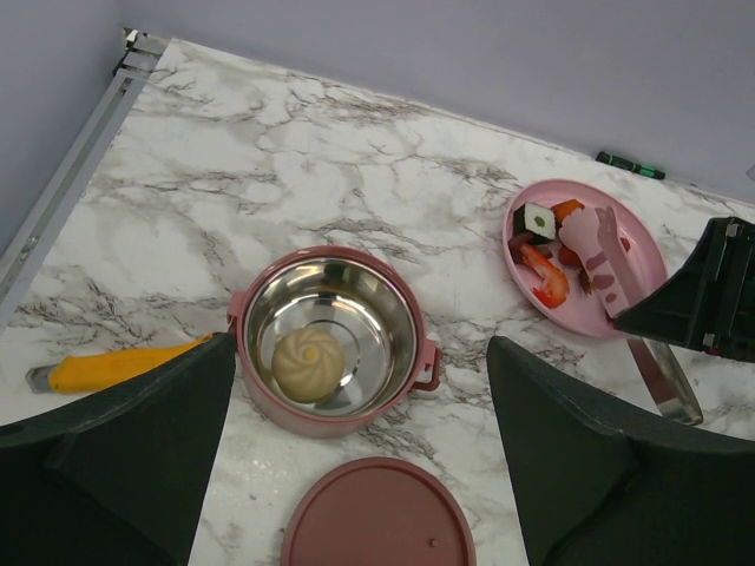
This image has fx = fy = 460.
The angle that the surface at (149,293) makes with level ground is 0°.
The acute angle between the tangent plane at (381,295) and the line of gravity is 17°.
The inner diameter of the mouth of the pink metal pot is 0.136 m.
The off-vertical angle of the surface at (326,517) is 89°.
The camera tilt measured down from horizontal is 60°.
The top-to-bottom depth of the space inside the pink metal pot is 0.061 m.
